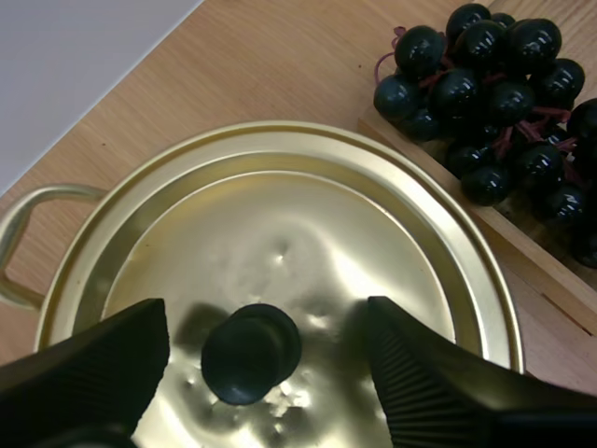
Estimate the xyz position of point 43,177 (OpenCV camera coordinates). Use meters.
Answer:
(-0.172, -0.029, 0.236)

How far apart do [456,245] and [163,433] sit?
12.1cm

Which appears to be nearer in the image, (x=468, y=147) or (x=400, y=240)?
(x=400, y=240)

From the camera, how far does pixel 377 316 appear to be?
108 mm

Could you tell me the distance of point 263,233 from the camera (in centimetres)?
13.6

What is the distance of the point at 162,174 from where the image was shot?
0.14 meters

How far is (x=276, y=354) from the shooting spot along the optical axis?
0.327 ft

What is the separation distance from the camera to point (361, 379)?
0.391 feet

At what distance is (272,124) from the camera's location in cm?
14.1

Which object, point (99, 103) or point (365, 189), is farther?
point (99, 103)

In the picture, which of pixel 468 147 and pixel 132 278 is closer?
pixel 132 278

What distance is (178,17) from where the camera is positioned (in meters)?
0.24

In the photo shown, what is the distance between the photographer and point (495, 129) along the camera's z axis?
0.535 feet

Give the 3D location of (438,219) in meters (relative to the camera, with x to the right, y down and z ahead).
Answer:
(0.047, -0.001, 0.128)

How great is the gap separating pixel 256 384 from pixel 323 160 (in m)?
0.08

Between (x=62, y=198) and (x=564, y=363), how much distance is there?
0.785 feet

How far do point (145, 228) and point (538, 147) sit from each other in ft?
0.55

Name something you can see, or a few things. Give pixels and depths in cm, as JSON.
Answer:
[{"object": "black knob", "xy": [249, 353], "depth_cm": 9.9}]
